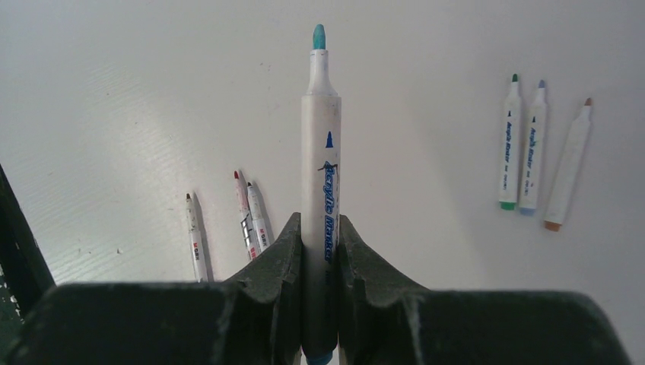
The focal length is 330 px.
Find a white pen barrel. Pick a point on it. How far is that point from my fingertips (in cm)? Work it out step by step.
Where the fingertips would meet: at (321, 219), depth ≈ 14.9 cm
White pen barrel: at (321, 106), depth ≈ 9.5 cm
Forward = object depth - fingertip depth = 9.5 - 14.9 = -5.4 cm
Right of the fingertips ≈ 0.0 cm
Down from the fingertips ≈ -3.9 cm
Straight-line distance = √(forward² + right² + down²) = √((-5.4)² + 0.0² + (-3.9)²) = 6.7 cm
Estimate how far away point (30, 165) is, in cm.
30.1
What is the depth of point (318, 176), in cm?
9.8
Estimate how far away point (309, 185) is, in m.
0.10
